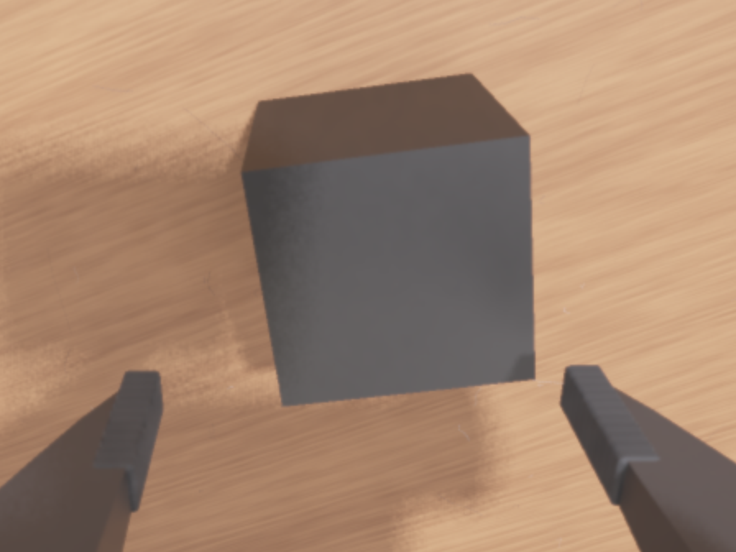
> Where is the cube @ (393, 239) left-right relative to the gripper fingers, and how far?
Right by 0.6 centimeters.
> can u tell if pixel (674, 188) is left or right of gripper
Right.
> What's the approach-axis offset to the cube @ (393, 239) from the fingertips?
1.4 centimeters.
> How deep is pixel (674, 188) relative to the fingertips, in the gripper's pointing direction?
5.8 centimeters.
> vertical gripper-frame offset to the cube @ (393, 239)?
Up by 1.9 centimeters.
